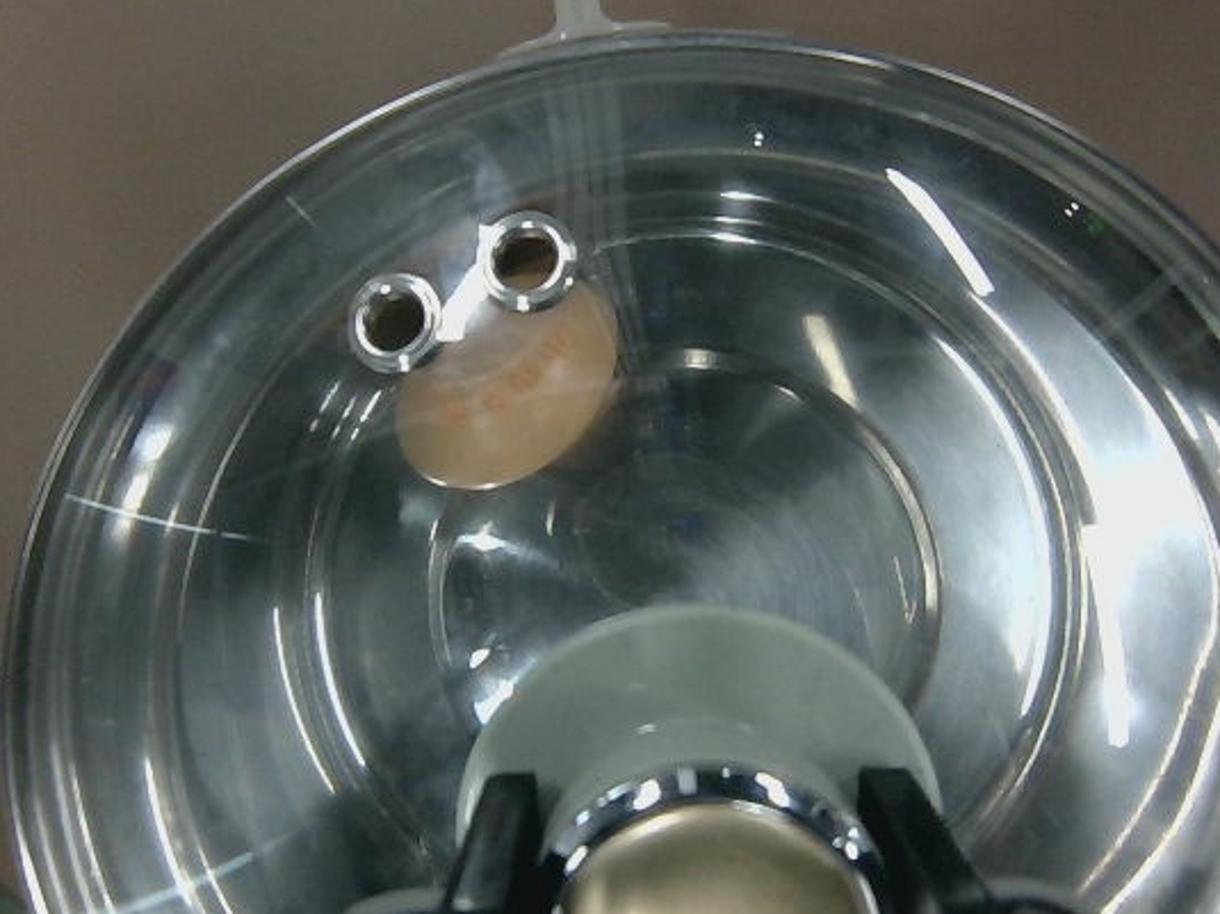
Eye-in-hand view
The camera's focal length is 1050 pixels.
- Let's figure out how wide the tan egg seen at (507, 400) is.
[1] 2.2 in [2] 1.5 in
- 2
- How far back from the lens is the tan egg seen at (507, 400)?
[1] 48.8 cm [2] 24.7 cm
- 2
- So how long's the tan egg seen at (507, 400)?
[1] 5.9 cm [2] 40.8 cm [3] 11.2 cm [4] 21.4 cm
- 1
